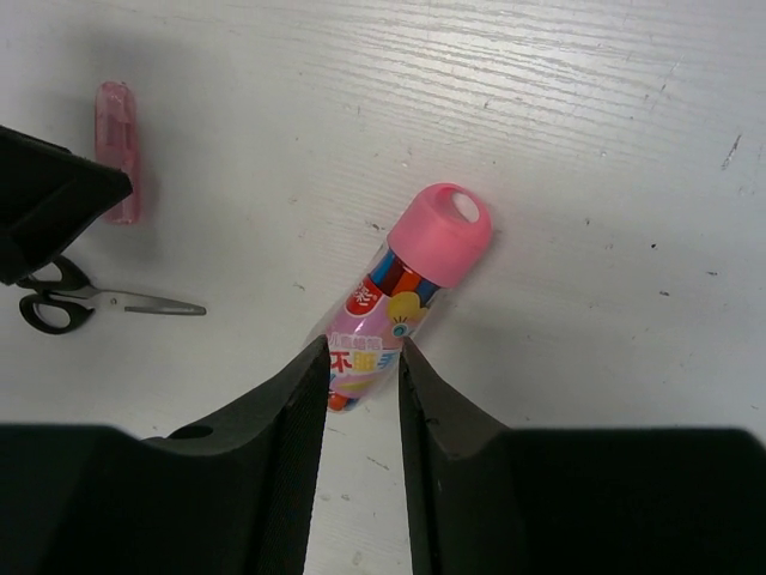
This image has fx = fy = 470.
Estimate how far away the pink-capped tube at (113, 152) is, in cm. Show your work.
True span: about 2.5 cm
Endpoints: (96, 154), (138, 151)
Span in the image = sqrt((138 - 96)^2 + (154 - 151)^2) = 42 px
Distance from the camera = focal length * true span / span in the image = 470 * 2.5 / 42 = 28.0 cm
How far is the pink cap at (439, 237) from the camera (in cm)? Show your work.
True span: about 4.6 cm
Endpoints: (415, 270), (473, 193)
Span in the image = sqrt((473 - 415)^2 + (270 - 193)^2) = 96 px
Distance from the camera = focal length * true span / span in the image = 470 * 4.6 / 96 = 22.5 cm
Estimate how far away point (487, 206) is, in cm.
24.2
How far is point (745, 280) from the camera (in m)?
0.218
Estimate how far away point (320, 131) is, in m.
0.256
